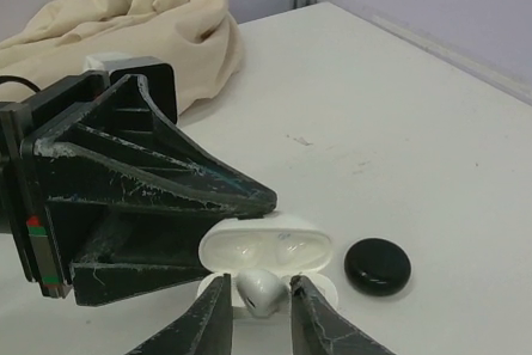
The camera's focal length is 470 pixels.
Q1. In this image, how far are the gripper's fingertips from the black disc at [378, 268]? [mm] No need to be exact.
A1. Estimated at 205 mm.

Q2. In this image, how far are the gripper's fingertips from the white charging case at [282, 244]? [mm] No need to be exact.
A2. Estimated at 17 mm.

Q3. In this image, how far are the gripper's fingertips from the white earbud at [261, 288]? [mm] No need to be exact.
A3. Estimated at 3 mm.

